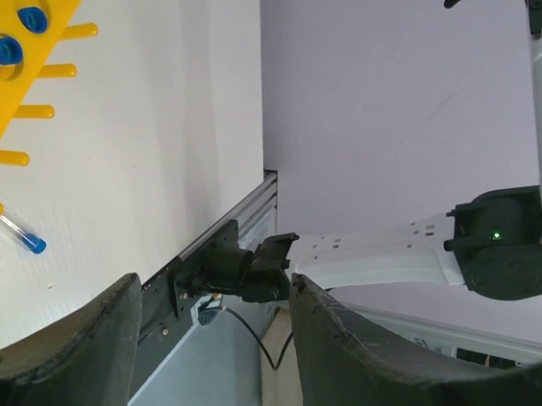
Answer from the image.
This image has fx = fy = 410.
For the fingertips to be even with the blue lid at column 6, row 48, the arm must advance 12.0 centimeters.
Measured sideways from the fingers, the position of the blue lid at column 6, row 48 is 10.5 centimeters left.
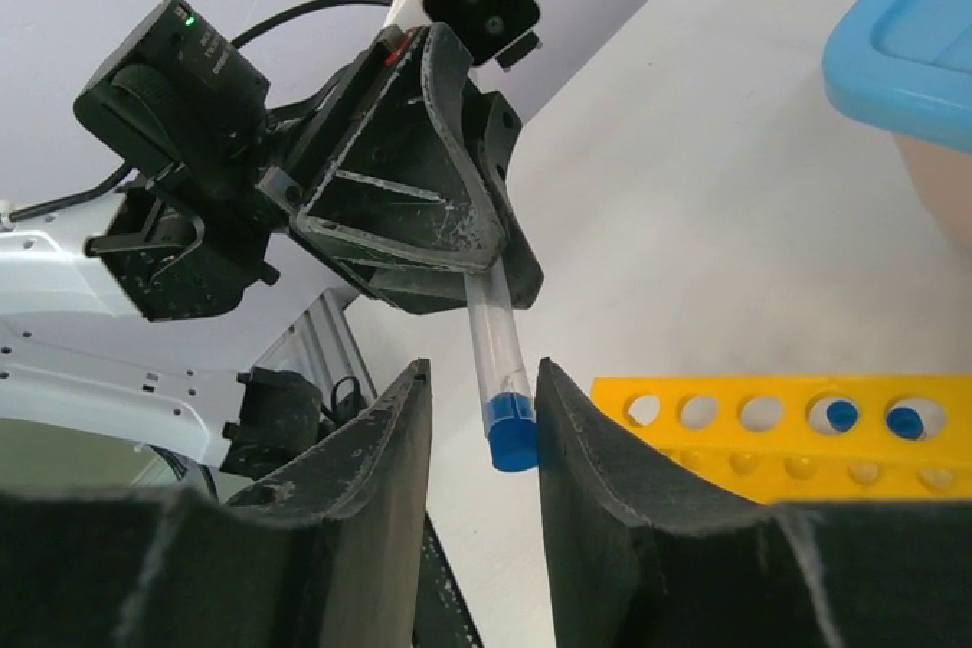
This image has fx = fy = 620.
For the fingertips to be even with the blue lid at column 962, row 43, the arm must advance 17.5 centimeters.
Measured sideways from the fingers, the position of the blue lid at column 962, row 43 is 20.8 centimeters right.
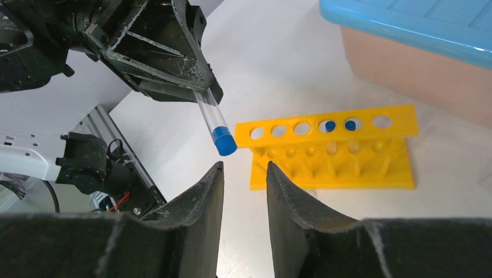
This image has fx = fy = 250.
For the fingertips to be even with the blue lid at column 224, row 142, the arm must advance 1.5 centimeters.
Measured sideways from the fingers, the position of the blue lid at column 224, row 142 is 1.3 centimeters left.
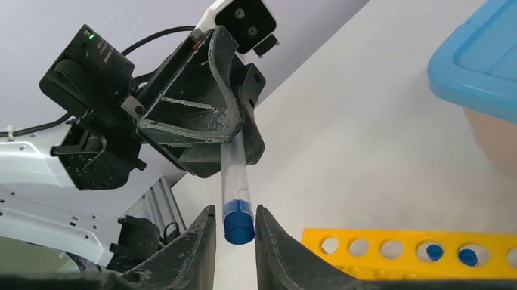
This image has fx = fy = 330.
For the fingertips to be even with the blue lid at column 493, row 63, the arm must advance 17.1 centimeters.
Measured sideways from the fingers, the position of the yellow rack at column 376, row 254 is 13.2 centimeters right.
